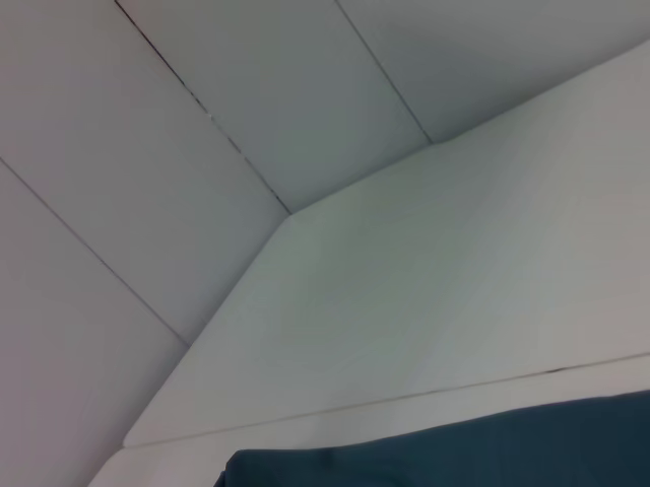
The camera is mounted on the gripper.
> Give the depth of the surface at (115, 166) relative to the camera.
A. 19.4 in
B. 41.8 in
B. 41.8 in
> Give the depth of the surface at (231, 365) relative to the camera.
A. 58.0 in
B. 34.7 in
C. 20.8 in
B. 34.7 in
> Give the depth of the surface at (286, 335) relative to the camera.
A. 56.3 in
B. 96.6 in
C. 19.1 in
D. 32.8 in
D. 32.8 in
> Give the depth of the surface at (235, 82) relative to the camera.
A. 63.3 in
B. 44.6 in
B. 44.6 in
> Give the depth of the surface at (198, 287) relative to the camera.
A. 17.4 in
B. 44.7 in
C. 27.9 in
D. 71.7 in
B. 44.7 in
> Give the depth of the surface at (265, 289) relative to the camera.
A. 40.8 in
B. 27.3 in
A. 40.8 in
